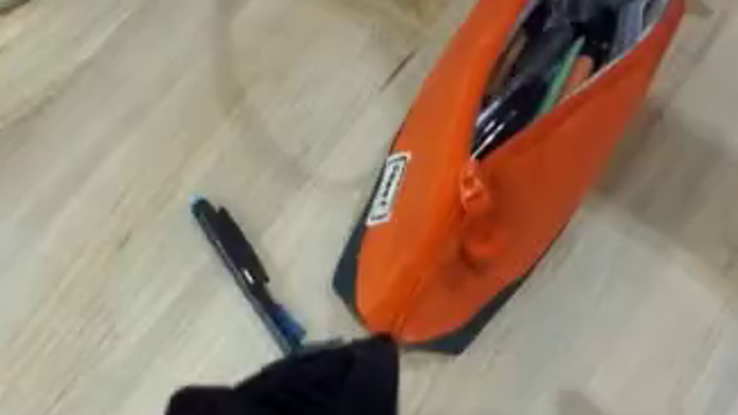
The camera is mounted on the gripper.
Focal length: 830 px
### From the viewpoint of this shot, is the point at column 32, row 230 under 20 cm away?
no

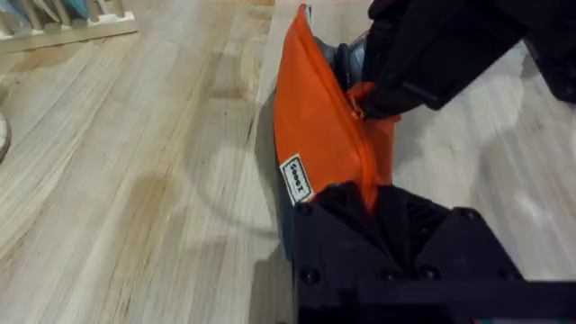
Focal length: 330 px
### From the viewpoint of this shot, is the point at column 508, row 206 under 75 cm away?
yes

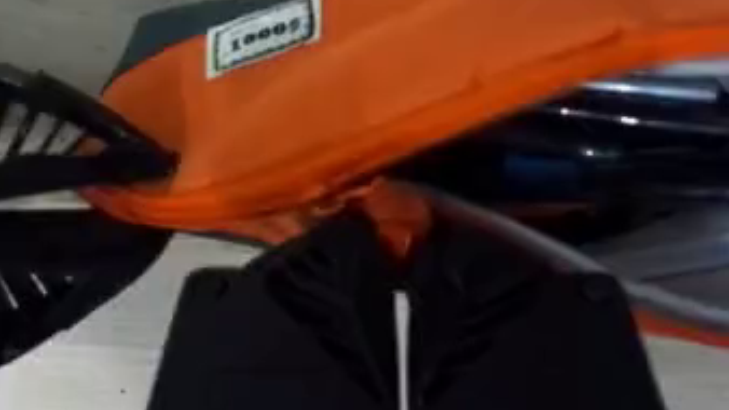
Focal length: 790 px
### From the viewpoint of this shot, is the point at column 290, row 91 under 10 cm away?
no

